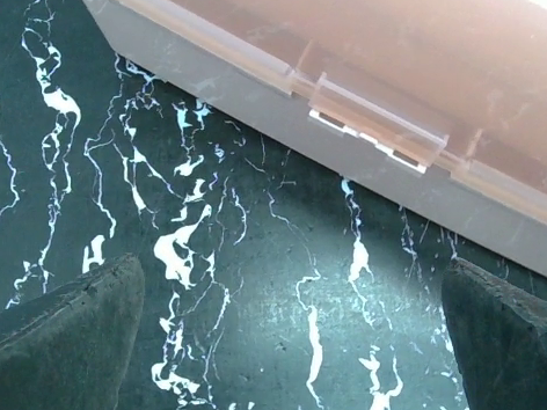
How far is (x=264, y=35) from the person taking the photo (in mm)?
239

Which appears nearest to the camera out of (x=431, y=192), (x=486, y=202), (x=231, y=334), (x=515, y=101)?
(x=515, y=101)

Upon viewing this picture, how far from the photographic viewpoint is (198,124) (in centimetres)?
36.7

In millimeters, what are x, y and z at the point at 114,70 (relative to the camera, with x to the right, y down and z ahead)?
(-117, -99, 375)

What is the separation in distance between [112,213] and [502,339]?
0.941ft

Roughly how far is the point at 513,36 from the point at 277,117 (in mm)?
157

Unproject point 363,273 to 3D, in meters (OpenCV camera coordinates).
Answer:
(0.062, 0.048, 0.344)

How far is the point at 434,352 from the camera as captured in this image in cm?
33.1

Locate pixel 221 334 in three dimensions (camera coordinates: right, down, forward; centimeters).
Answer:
(-3.3, 8.4, 32.6)

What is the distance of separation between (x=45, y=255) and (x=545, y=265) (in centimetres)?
32.9

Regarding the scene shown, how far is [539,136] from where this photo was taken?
213mm

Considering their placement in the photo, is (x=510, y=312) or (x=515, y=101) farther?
(x=515, y=101)

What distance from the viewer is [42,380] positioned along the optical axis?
0.093m

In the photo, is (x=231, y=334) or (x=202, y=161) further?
(x=202, y=161)

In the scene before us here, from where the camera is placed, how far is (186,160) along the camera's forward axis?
1.177 ft

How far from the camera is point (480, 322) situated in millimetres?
117

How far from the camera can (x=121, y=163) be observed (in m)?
0.354

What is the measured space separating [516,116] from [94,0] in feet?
0.797

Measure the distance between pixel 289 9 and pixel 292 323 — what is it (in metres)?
0.198

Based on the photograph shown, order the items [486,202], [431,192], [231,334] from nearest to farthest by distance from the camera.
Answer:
1. [486,202]
2. [431,192]
3. [231,334]

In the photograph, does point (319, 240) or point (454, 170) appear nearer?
point (454, 170)

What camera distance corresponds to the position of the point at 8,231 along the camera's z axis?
1.101 ft

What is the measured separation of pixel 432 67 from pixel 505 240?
156mm
